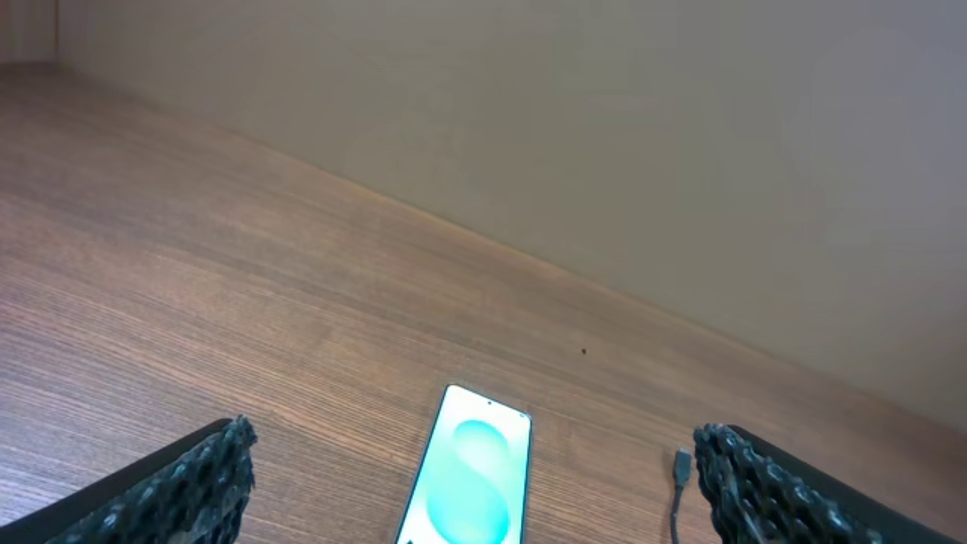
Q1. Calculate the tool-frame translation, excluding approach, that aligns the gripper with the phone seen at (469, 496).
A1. 0.009 m left, 0.174 m down

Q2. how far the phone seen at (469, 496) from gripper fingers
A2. about 0.218 m

